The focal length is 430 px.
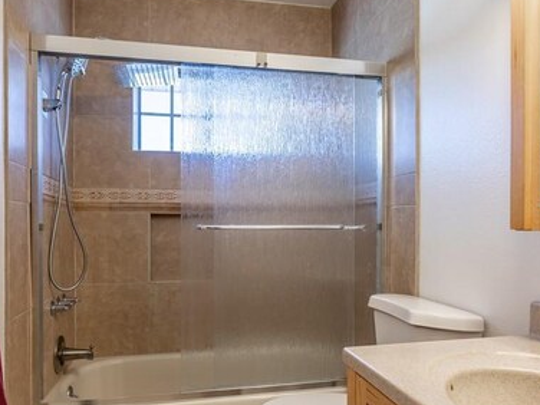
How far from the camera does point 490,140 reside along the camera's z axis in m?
1.32

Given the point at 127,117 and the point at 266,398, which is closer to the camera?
the point at 266,398

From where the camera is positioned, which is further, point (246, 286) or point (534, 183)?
point (246, 286)

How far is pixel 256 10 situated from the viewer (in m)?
2.69

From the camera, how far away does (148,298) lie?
245 centimetres

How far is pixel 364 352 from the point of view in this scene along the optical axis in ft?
3.06

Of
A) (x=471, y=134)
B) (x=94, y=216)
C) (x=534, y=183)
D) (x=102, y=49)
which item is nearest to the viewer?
(x=534, y=183)

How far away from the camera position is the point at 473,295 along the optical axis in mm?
1365

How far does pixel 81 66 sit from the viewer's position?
2.00 metres

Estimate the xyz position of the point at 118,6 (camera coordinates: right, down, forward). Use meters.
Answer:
(-0.85, -1.09, 2.55)

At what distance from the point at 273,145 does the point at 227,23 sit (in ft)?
3.73

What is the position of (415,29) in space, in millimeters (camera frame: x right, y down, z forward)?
(593, -693, 1780)

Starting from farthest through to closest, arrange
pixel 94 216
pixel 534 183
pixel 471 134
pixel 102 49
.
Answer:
pixel 94 216
pixel 102 49
pixel 471 134
pixel 534 183

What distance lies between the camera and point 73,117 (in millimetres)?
2429

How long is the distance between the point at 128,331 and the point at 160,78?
1.37 meters

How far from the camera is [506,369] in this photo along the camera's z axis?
33.1 inches

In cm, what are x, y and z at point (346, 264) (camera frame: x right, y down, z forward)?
(35, 29, 195)

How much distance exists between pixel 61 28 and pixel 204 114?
0.97 meters

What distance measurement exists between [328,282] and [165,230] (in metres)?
1.07

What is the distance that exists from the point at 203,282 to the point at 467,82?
1246mm

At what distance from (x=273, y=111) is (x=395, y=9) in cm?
70

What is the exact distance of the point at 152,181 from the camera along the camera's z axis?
8.24ft

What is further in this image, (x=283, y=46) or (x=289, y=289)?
(x=283, y=46)
